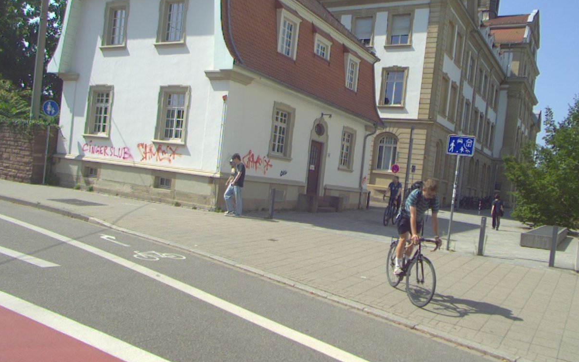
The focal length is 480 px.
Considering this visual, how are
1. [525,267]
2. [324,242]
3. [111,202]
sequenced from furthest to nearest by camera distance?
[111,202] > [324,242] > [525,267]

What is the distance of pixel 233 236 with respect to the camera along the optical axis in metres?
11.2

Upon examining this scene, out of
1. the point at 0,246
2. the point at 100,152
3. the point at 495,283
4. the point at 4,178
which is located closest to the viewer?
the point at 0,246

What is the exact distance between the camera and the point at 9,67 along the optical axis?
26933 millimetres

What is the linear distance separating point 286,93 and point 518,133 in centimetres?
4830

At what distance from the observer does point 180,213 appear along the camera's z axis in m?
14.1

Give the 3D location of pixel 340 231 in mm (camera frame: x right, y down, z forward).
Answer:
(1486, 1389, 13618)

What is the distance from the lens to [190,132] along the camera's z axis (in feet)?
52.3

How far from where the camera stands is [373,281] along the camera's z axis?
7829 millimetres

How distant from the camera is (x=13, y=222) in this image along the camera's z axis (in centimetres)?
1022

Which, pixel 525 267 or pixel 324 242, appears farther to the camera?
pixel 324 242

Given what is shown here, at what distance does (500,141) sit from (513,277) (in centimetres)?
5049

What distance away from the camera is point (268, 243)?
34.5 feet

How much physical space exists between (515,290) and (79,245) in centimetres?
749

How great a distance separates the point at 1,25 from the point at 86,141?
597 inches

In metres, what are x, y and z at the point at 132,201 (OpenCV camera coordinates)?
(-5.22, 0.67, 16.25)

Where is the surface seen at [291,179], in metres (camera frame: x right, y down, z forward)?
(0.09, -0.07, 18.54)

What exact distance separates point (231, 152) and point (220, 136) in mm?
588

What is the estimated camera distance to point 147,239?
10120 mm

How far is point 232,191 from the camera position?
46.9 feet

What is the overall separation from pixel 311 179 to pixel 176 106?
6471 mm

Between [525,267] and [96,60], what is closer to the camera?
[525,267]
